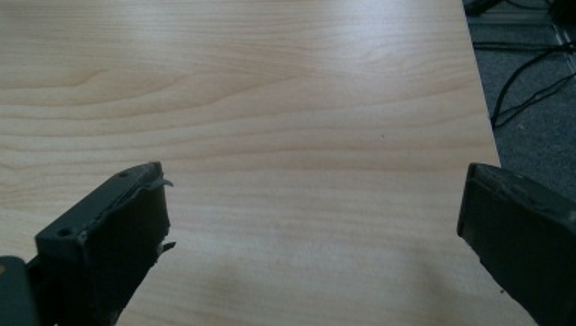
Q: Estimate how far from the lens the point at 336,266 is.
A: It's 11.3 centimeters away.
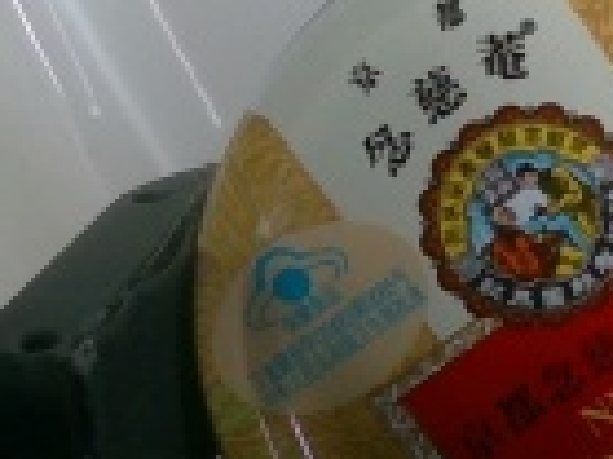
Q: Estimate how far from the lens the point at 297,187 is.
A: It's 7.1 centimeters away.
